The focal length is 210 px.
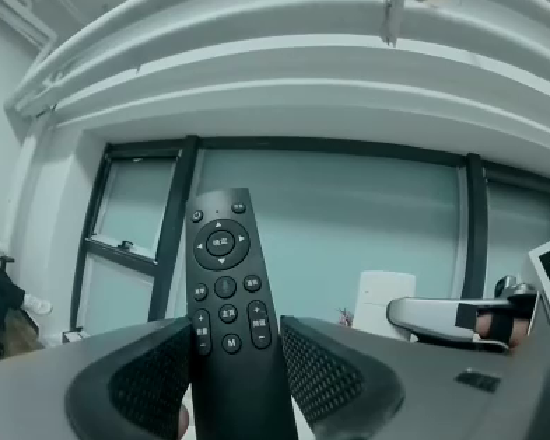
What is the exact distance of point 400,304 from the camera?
0.180 m

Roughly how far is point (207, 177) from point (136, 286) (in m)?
0.908

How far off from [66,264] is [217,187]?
55.64 inches

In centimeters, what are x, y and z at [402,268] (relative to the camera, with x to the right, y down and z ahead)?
(62.1, 23.3, 97.1)

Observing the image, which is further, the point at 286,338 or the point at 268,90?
the point at 268,90

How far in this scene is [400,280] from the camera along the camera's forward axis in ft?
0.649

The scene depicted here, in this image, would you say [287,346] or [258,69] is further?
[258,69]

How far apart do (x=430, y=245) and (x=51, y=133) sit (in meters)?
3.163

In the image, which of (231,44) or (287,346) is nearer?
(287,346)

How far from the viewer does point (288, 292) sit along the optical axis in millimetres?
1066

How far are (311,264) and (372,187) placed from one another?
1.646 ft

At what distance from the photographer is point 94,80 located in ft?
2.837

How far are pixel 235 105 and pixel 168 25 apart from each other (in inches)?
19.89

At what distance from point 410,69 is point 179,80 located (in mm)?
1179

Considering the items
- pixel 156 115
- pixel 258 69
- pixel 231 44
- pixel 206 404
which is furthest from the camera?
pixel 156 115

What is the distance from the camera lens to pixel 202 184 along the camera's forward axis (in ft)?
4.153

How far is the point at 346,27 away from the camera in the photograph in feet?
2.038

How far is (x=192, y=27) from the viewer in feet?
2.111

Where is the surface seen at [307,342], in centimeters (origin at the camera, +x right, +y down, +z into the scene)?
(1.4, 4.9, 7.9)

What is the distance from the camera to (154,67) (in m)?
0.893

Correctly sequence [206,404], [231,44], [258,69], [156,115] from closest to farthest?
[206,404]
[231,44]
[258,69]
[156,115]

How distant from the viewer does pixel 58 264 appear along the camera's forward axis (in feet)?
3.631

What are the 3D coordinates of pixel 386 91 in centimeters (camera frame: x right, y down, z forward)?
(48.9, -52.7, 77.9)
